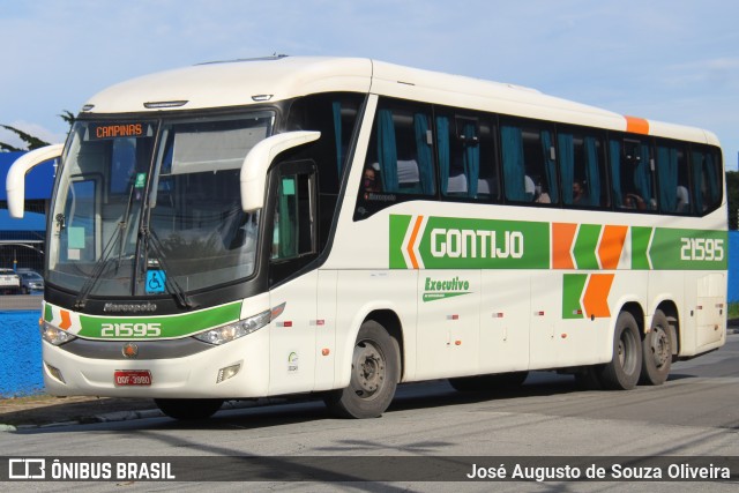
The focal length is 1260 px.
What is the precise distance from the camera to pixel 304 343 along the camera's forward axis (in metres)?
12.8

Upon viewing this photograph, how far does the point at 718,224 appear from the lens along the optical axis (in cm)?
2128

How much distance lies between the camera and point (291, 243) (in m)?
12.7

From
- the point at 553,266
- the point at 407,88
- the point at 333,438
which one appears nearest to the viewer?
the point at 333,438

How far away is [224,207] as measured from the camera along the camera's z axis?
12273mm

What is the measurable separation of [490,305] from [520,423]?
2823mm

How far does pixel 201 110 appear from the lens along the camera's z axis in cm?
1267

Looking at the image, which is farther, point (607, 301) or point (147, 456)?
point (607, 301)

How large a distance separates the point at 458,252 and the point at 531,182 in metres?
2.01

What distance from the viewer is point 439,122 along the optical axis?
49.3 ft

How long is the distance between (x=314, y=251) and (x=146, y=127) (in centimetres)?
212

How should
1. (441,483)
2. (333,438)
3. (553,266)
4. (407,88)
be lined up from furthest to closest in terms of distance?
1. (553,266)
2. (407,88)
3. (333,438)
4. (441,483)

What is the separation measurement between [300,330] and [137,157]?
240 centimetres

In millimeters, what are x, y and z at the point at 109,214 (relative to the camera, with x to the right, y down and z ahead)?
(-2617, -325, 12664)

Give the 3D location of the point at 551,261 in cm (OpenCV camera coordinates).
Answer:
(246, 20, 1706)

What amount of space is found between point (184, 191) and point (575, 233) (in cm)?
692

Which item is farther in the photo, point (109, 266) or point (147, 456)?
point (109, 266)

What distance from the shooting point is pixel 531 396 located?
1780 centimetres

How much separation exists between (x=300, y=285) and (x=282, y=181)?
1072mm

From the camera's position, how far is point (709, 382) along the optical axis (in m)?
19.7

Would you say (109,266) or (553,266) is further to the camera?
(553,266)

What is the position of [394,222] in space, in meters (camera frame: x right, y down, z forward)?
(0.28, -0.27, 14.08)

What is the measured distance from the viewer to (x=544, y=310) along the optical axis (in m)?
16.8
